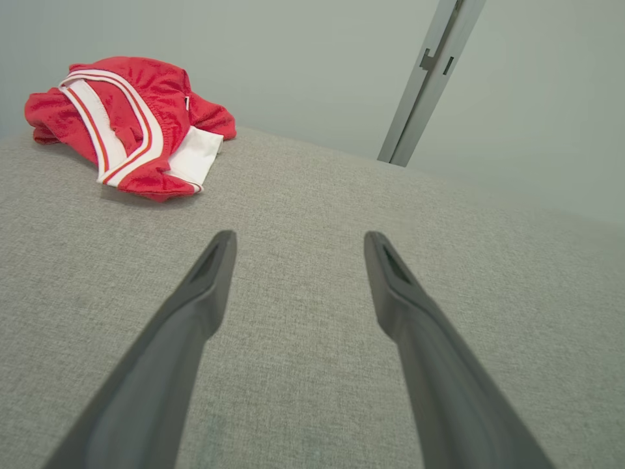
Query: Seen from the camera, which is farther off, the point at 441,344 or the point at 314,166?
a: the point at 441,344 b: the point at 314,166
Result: b
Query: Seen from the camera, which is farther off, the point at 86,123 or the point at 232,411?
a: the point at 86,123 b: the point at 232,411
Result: a
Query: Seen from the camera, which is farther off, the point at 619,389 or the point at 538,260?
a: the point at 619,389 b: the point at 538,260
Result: b
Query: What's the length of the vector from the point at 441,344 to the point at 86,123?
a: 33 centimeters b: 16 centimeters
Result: a
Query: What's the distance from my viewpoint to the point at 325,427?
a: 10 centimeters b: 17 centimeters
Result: b
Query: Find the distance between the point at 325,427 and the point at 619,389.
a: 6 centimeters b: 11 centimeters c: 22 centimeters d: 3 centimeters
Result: c
